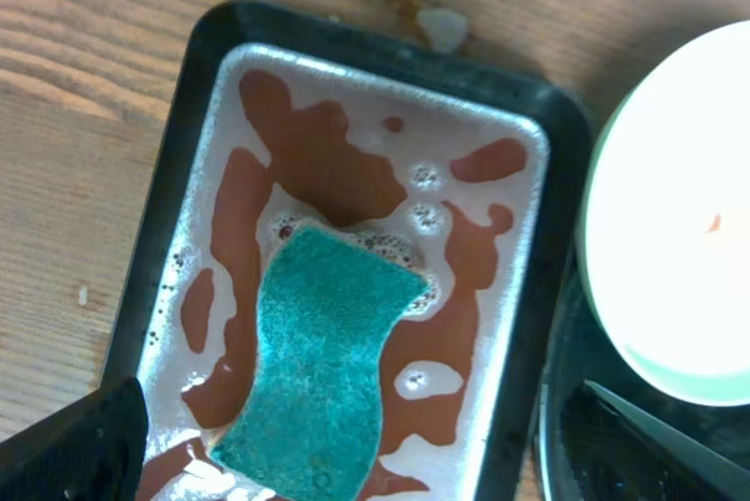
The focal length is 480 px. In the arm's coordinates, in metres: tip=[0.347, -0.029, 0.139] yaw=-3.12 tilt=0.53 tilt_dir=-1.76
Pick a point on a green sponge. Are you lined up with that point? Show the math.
Green sponge: at (338, 294)
Going straight down, the gripper lands at: (321, 327)
Gap right in the image ≈ 0.007 m
Gap up in the image ≈ 0.015 m
Image right, in the arm's axes = (cos(yaw), sin(yaw)) = (cos(-3.12), sin(-3.12)) = (-1.000, -0.022)
Image up, in the arm's axes = (-sin(yaw), cos(yaw)) = (0.022, -1.000)
Move = gap right × image right + gap up × image up = 0.007 × (-1.000, -0.022) + 0.015 × (0.022, -1.000) = (-0.007, -0.015) m
Target = tip + move = (0.347, -0.029) + (-0.007, -0.015) = (0.340, -0.044) m
Length of the move = √((-0.007)² + (-0.015)²) = 0.017 m
Lined up (within 0.02 m)? 0.017 < 0.02, so yes
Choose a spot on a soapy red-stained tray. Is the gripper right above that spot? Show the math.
Soapy red-stained tray: at (341, 128)
Going straight down, the gripper lands at: (321, 327)
Gap right in the image ≈ 0.009 m
Gap up in the image ≈ 0.098 m
Image right, in the arm's axes = (cos(yaw), sin(yaw)) = (cos(-3.12), sin(-3.12)) = (-1.000, -0.022)
Image up, in the arm's axes = (-sin(yaw), cos(yaw)) = (0.022, -1.000)
Move = gap right × image right + gap up × image up = 0.009 × (-1.000, -0.022) + 0.098 × (0.022, -1.000) = (-0.007, -0.098) m
Target = tip + move = (0.347, -0.029) + (-0.007, -0.098) = (0.340, -0.127) m
Length of the move = √((-0.007)² + (-0.098)²) = 0.098 m
Lined up (within 0.02 m)? 0.098 ≥ 0.02, so no
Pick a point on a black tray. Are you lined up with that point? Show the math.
Black tray: at (242, 22)
Going straight down, the gripper lands at: (321, 327)
Gap right in the image ≈ -0.040 m
Gap up in the image ≈ 0.145 m
Image right, in the arm's axes = (cos(yaw), sin(yaw)) = (cos(-3.12), sin(-3.12)) = (-1.000, -0.022)
Image up, in the arm's axes = (-sin(yaw), cos(yaw)) = (0.022, -1.000)
Move = gap right × image right + gap up × image up = -0.040 × (-1.000, -0.022) + 0.145 × (0.022, -1.000) = (0.043, -0.144) m
Target = tip + move = (0.347, -0.029) + (0.043, -0.144) = (0.390, -0.173) m
Length of the move = √(0.043² + (-0.144)²) = 0.150 m
Lined up (within 0.02 m)? 0.150 ≥ 0.02, so no
